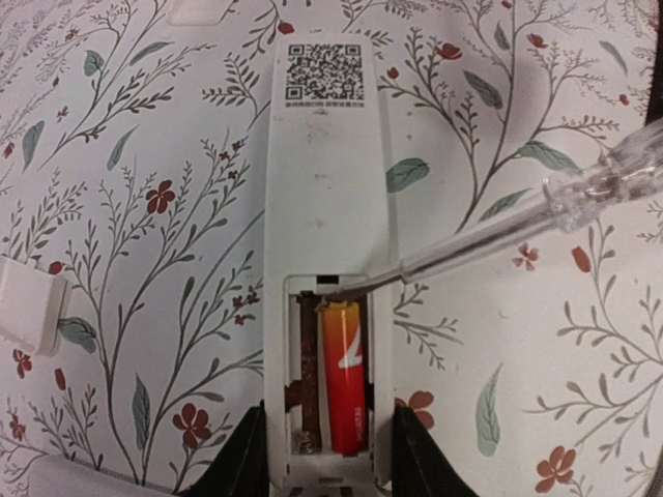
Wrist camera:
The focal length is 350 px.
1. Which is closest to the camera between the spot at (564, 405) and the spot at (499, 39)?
spot at (564, 405)
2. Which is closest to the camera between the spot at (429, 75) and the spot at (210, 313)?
spot at (210, 313)
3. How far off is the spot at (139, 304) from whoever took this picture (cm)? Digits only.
11.9
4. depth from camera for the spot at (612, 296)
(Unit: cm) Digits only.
10.7
